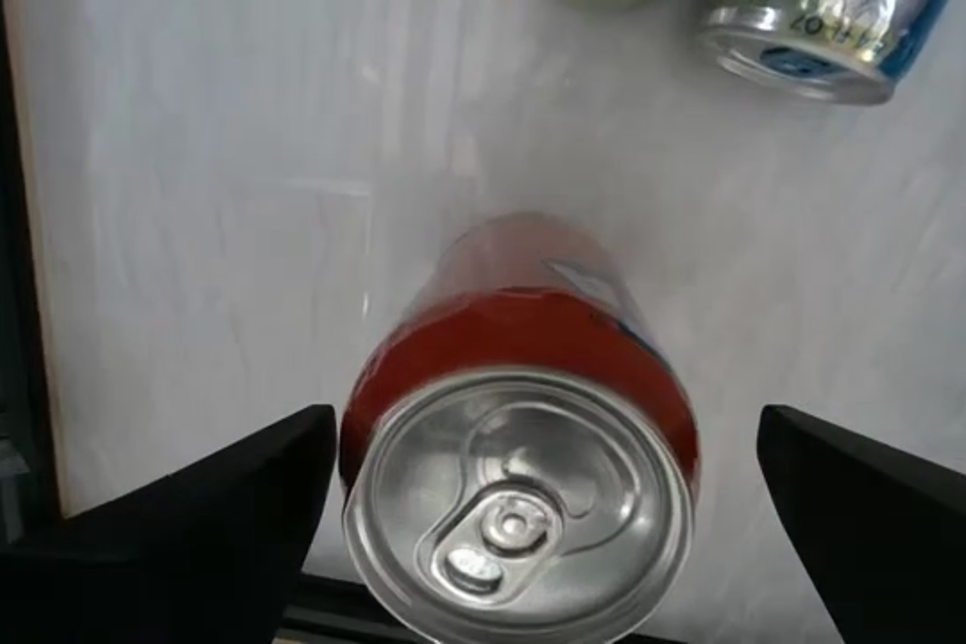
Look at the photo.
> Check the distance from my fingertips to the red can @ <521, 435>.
Roughly 0.8 in.
